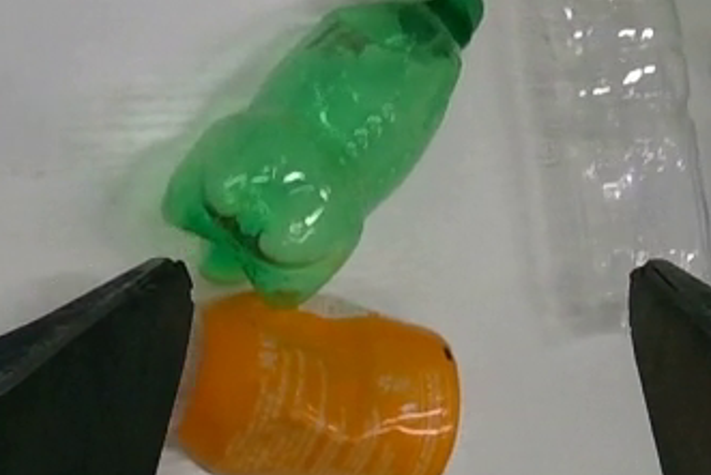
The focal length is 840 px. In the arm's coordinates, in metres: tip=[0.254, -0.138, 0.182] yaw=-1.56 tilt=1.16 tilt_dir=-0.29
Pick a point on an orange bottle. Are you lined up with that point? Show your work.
Orange bottle: pixel (329, 398)
Spot straight below the gripper: (150, 298)
Error right in the image ≈ 0.043 m
Error up in the image ≈ -0.032 m
Image right, in the arm's axes = (cos(yaw), sin(yaw)) = (cos(-1.56), sin(-1.56)) = (0.011, -1.000)
Image up, in the arm's axes = (-sin(yaw), cos(yaw)) = (1.000, 0.011)
Move = error right × image right + error up × image up = 0.043 × (0.011, -1.000) + (-0.032) × (1.000, 0.011) = (-0.032, -0.043) m
Goal = tip + move = (0.254, -0.138) + (-0.032, -0.043) = (0.222, -0.181) m
Length of the move = √((-0.032)² + (-0.043)²) = 0.054 m
Lined up (within 0.02 m)? 0.054 ≥ 0.02, so no
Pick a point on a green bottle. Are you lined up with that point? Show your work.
Green bottle: pixel (280, 183)
Spot straight below the gripper: (150, 298)
Error right in the image ≈ 0.019 m
Error up in the image ≈ 0.032 m
Image right, in the arm's axes = (cos(yaw), sin(yaw)) = (cos(-1.56), sin(-1.56)) = (0.011, -1.000)
Image up, in the arm's axes = (-sin(yaw), cos(yaw)) = (1.000, 0.011)
Move = error right × image right + error up × image up = 0.019 × (0.011, -1.000) + 0.032 × (1.000, 0.011) = (0.032, -0.019) m
Goal = tip + move = (0.254, -0.138) + (0.032, -0.019) = (0.286, -0.157) m
Length of the move = √(0.032² + (-0.019)²) = 0.037 m
Lined up (within 0.02 m)? 0.037 ≥ 0.02, so no
